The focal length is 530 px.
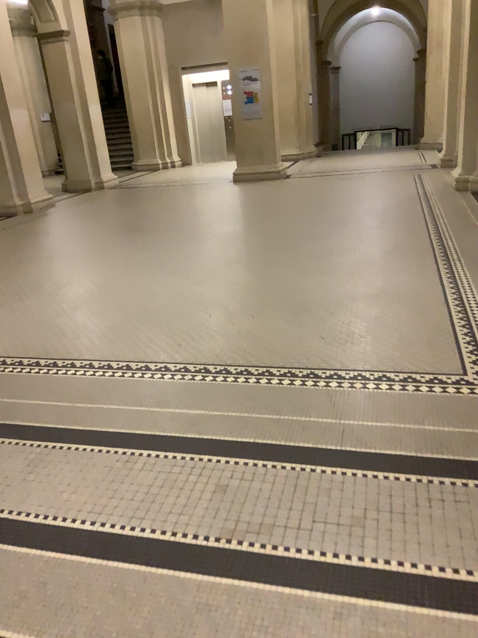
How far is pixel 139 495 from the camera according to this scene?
2072 mm

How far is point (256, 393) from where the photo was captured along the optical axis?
9.00ft

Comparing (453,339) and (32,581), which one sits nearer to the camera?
(32,581)

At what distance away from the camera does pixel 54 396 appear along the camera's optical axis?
9.58ft

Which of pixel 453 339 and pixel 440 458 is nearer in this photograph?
pixel 440 458

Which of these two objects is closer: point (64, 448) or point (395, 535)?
point (395, 535)

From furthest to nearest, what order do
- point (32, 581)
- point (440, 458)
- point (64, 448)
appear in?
1. point (64, 448)
2. point (440, 458)
3. point (32, 581)

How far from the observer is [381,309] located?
3635 millimetres

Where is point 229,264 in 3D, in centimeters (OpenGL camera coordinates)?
(-8, 45, -499)

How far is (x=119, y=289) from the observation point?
15.0 feet

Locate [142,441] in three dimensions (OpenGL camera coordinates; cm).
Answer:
(-44, -60, -244)

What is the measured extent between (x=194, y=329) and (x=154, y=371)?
2.01ft

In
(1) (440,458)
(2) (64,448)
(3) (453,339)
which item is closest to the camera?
(1) (440,458)

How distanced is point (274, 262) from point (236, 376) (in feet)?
7.24

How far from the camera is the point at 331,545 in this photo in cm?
175

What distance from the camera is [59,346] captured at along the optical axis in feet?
11.7

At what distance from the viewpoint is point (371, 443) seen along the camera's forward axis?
2.25 meters

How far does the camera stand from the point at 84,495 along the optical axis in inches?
83.0

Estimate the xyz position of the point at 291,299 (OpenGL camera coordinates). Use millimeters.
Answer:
(403, 98, -3992)

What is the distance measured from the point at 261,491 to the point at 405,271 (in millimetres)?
2823

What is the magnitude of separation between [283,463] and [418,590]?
0.72 metres

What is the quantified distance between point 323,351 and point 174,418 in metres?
1.01

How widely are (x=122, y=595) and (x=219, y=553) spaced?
33 cm
